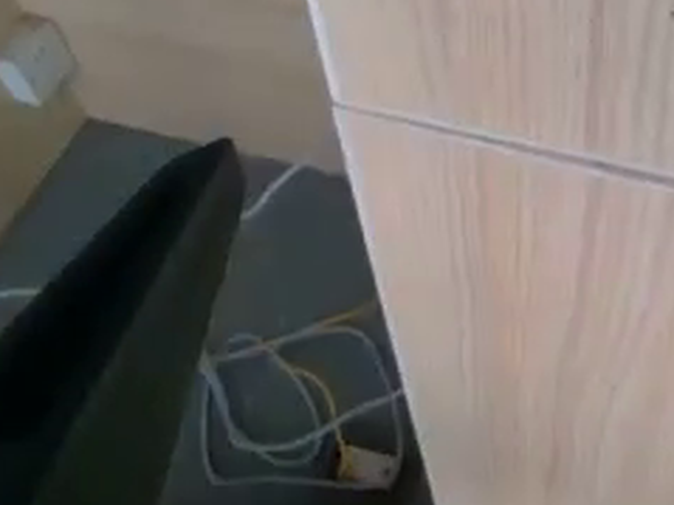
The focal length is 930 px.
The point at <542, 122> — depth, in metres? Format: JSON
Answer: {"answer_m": 0.316}
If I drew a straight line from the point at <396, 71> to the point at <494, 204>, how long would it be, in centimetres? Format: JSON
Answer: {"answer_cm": 8.5}
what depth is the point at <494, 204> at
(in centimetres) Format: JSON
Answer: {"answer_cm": 38.2}
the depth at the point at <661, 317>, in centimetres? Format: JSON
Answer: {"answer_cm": 42.2}
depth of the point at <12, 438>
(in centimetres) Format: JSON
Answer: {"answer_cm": 8.4}
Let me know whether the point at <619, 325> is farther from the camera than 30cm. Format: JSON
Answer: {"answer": true}
